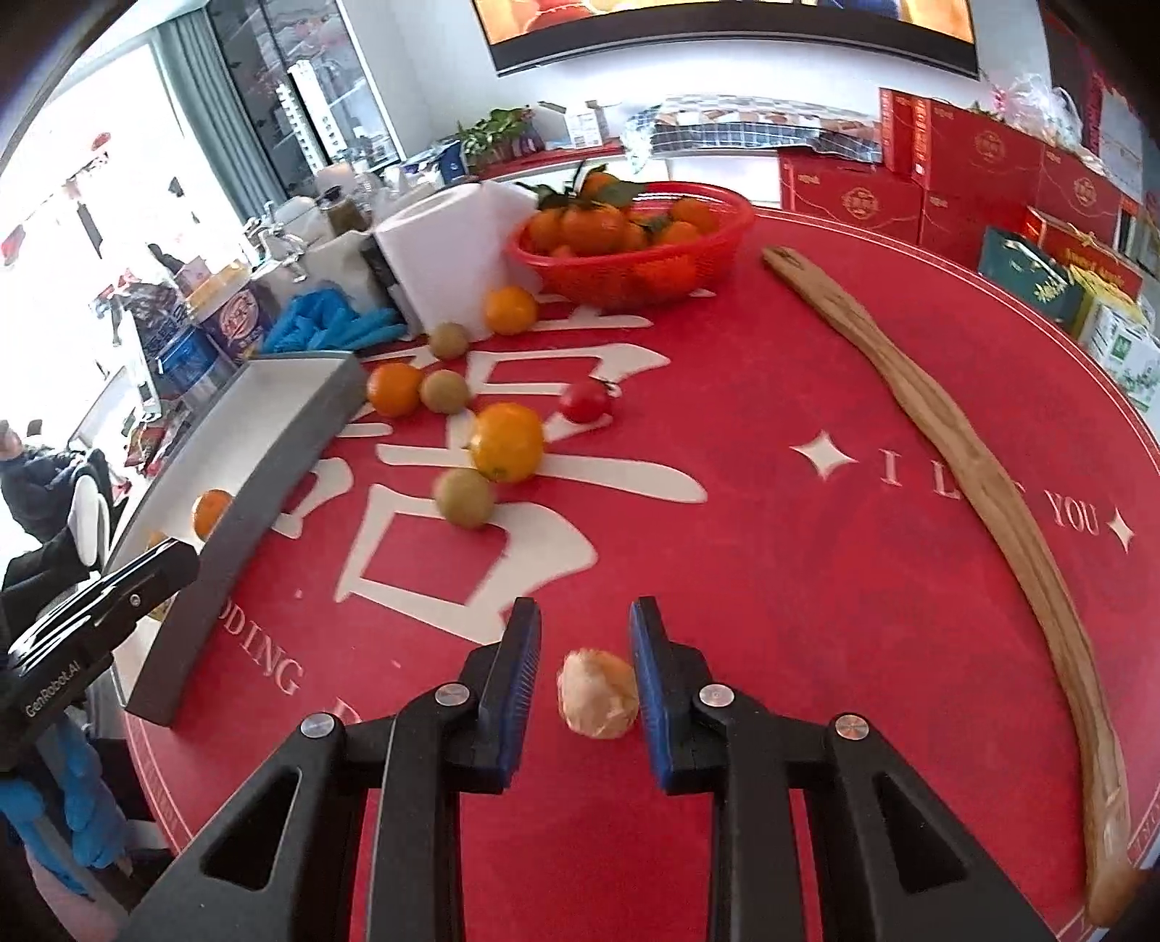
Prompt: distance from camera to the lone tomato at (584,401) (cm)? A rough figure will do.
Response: ~20 cm

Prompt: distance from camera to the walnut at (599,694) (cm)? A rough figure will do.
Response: ~11 cm

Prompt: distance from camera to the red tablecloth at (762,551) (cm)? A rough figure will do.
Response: ~15 cm

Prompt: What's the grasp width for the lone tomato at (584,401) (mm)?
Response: ~25 mm

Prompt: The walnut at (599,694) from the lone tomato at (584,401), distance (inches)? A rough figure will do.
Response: ~5 in

